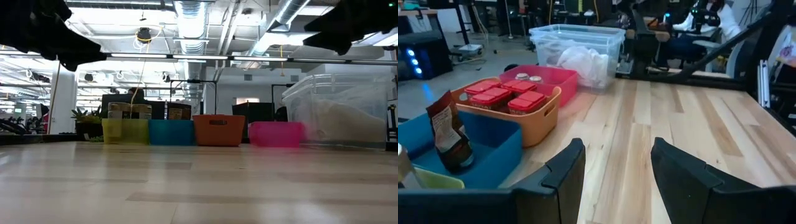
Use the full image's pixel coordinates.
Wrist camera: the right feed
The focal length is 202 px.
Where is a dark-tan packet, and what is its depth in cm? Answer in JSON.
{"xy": [450, 132], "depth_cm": 30.3}
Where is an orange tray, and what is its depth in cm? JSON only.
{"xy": [538, 123], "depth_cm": 37.8}
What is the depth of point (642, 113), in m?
0.521
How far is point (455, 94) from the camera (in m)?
0.404
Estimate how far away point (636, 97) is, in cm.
60.5
